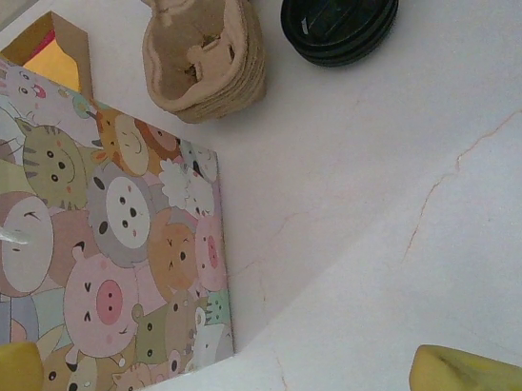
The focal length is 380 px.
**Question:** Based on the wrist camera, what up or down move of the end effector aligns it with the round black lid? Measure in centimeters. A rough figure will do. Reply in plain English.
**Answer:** 8 cm up relative to the gripper axis.

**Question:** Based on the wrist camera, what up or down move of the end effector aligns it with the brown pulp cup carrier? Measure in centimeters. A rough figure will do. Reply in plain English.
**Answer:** 6 cm up relative to the gripper axis.

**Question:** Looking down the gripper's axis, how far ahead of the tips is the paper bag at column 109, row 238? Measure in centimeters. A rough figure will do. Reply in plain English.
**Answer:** Around 13 cm forward.

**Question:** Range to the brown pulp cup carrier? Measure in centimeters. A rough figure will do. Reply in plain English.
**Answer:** Somewhere near 36 cm.

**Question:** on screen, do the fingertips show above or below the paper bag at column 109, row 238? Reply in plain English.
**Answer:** In the image, the fingertips are below the paper bag at column 109, row 238.

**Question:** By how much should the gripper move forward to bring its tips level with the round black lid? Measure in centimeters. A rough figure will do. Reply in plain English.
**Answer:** About 29 cm along the axis.

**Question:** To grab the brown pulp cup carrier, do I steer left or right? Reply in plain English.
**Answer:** Left, I think.

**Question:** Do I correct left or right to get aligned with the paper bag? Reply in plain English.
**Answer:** From what I can see, left.

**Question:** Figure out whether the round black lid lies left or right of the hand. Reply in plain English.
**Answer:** Right, no doubt.

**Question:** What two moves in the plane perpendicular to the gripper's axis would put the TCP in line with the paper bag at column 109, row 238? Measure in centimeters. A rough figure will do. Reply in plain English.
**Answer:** It's 7 cm left and 3 cm down.

